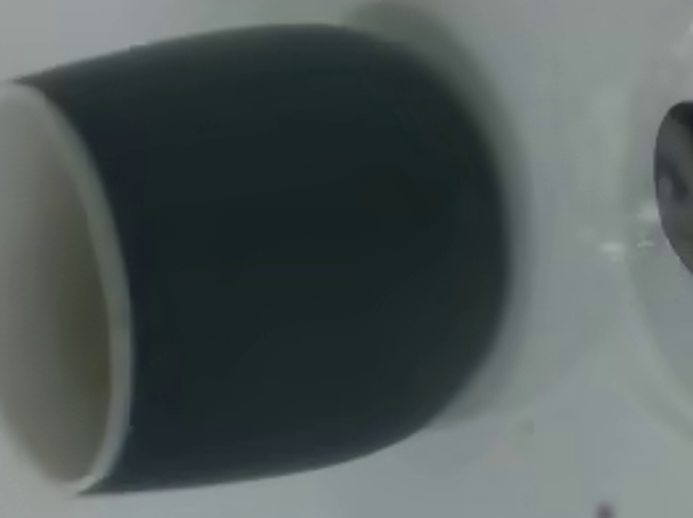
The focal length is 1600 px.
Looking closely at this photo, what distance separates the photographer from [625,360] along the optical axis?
304 mm

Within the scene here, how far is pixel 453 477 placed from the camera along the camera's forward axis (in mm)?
356

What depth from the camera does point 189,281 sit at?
28.1 cm

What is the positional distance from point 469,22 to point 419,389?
0.076m

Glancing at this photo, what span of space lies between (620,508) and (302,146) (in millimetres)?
94

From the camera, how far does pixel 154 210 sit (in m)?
0.281

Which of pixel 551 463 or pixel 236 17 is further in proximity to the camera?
pixel 236 17

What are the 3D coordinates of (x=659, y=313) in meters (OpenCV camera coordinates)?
(0.058, 0.010, 0.296)

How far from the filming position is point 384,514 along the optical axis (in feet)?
1.251

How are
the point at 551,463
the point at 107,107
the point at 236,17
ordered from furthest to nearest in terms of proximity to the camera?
the point at 236,17, the point at 551,463, the point at 107,107

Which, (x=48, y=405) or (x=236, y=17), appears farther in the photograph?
(x=236, y=17)

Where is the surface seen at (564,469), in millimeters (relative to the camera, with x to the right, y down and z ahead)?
(44, 43, 323)

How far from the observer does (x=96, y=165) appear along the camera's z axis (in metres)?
0.281

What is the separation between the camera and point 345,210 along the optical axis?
0.300 m

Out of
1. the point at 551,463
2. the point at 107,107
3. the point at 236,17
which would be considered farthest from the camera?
the point at 236,17

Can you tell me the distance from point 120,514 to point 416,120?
0.235 m

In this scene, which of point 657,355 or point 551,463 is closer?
point 657,355

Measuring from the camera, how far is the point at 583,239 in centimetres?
31.0

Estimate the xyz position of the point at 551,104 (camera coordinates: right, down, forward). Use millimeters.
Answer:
(40, -30, 313)

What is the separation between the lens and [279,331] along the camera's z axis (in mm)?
292

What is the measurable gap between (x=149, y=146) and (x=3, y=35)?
25.2cm

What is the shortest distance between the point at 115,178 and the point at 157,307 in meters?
0.024

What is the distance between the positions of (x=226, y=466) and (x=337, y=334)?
1.36 inches
